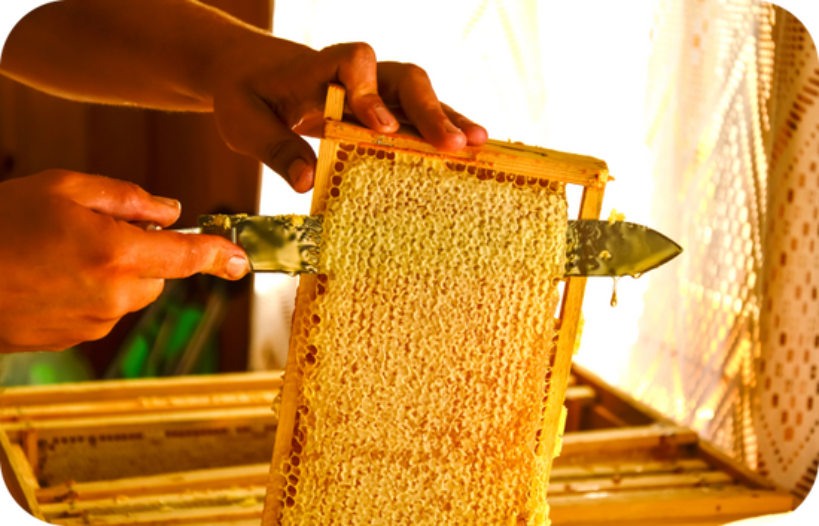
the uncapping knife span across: 3.9 centimeters
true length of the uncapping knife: 35.0 centimeters
